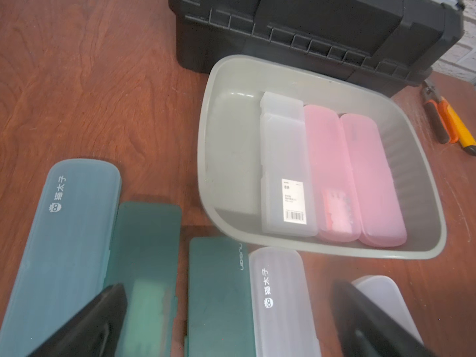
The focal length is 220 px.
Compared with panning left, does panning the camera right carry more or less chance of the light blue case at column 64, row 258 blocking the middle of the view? less
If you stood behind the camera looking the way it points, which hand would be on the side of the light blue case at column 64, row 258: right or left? left
